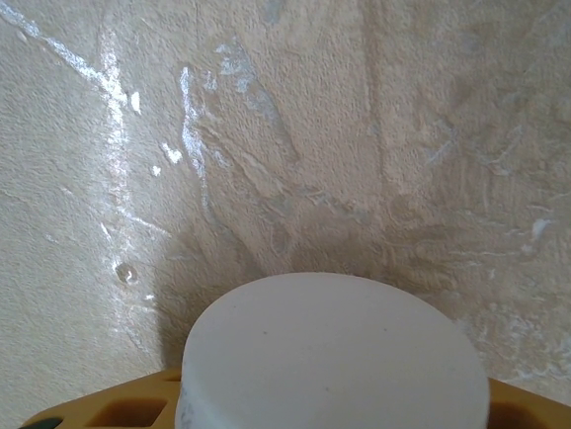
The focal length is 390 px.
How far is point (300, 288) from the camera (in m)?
0.08
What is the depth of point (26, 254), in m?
0.08
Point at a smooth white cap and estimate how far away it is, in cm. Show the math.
Location: (317, 373)
Edge pixels: (182, 373), (484, 373)
Size in pixels = 484 - 182 = 302 px
Actual size: about 4.7 cm
Depth = focal length * actual size / size in pixels = 390 * 4.7 / 302 = 6.1 cm
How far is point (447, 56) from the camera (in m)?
0.07
